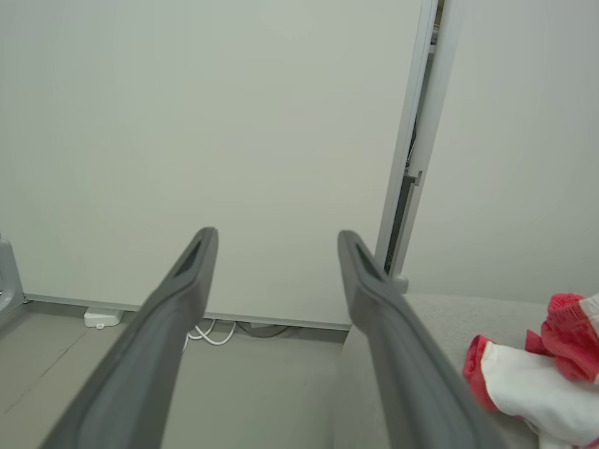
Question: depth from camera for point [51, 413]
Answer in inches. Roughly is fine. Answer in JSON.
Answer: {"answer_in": 23}

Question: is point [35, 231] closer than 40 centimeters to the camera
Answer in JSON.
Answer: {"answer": false}

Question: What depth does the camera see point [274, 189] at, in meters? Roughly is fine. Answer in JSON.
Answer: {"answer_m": 0.71}

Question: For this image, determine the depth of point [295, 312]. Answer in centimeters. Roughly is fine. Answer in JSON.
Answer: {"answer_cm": 83}

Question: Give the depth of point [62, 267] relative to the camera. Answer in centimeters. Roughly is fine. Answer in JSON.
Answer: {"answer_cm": 78}

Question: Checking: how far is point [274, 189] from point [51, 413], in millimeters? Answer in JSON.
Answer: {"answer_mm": 661}

